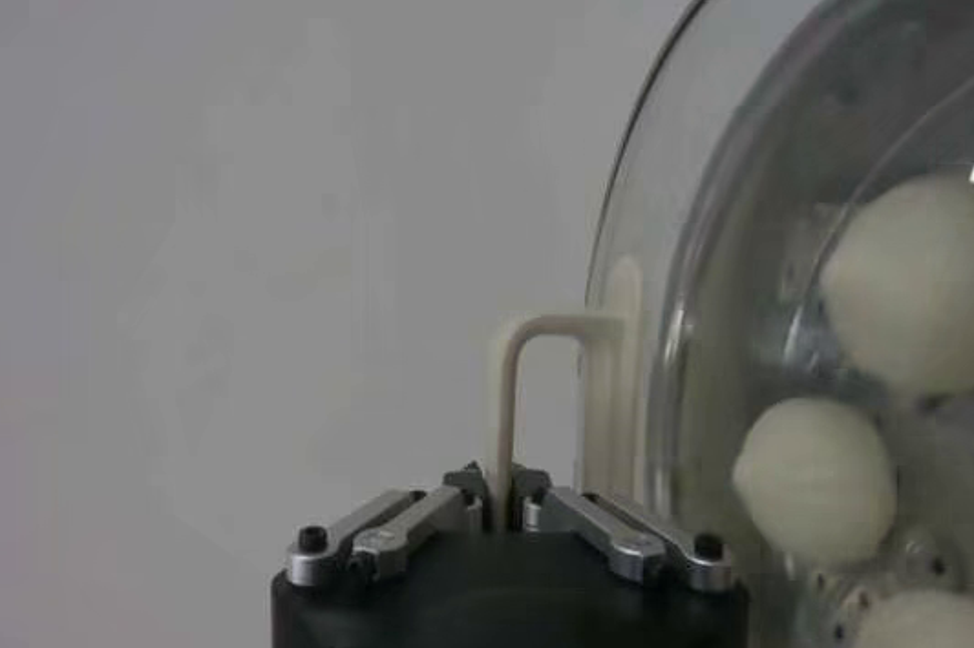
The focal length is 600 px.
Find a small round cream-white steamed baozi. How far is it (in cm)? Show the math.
Pixel: (942, 283)
Endpoints: (935, 176), (935, 395)
Apparent size = 395 - 176 = 219 px
Real size ≈ 7.8 cm
Distance = focal length · real size / apparent size = 600 · 7.8 / 219 = 21.4 cm
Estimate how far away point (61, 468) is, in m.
0.498
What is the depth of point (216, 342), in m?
0.500
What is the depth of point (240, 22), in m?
0.473
